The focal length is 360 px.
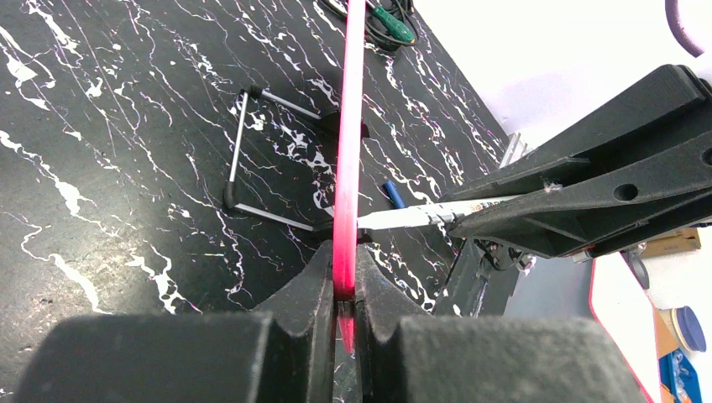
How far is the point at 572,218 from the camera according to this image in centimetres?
19.9

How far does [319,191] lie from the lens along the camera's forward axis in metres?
0.426

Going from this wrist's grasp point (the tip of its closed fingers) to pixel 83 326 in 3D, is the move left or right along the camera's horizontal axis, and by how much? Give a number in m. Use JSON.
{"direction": "left", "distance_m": 0.022}

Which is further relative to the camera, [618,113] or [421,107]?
[421,107]

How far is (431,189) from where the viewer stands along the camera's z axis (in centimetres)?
56.1

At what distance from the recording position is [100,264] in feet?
0.891

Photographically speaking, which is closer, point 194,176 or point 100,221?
point 100,221

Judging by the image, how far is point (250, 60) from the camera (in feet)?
1.413

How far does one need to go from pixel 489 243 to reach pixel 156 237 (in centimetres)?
49.5

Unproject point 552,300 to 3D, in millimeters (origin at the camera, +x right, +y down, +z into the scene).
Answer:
(382, 180, 676)

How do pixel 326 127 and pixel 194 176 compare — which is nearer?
pixel 194 176

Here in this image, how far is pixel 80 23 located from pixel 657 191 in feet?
1.455

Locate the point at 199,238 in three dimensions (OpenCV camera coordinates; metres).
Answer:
(-0.134, 0.030, 0.324)

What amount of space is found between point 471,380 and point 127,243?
0.319 metres

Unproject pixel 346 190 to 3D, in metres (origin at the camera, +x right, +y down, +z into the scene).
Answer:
(-0.001, -0.004, 0.103)

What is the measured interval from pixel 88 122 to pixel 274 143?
173mm

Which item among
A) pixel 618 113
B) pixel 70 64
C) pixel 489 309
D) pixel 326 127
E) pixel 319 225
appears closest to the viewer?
pixel 618 113

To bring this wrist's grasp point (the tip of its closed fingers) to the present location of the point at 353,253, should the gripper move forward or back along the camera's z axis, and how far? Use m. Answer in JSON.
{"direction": "back", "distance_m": 0.046}

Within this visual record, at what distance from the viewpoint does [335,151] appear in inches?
18.26

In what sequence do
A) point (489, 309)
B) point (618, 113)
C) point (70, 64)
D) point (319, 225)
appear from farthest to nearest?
point (489, 309) → point (319, 225) → point (70, 64) → point (618, 113)

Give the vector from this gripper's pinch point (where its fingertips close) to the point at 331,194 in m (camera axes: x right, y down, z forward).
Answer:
(-0.019, -0.031, 0.285)

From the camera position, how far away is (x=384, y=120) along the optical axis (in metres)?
0.551

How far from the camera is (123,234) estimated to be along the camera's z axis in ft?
0.946

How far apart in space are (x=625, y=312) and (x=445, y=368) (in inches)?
40.15

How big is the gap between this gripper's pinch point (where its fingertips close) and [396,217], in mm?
36

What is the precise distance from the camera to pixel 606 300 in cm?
76.8

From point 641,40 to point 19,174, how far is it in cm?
87.7
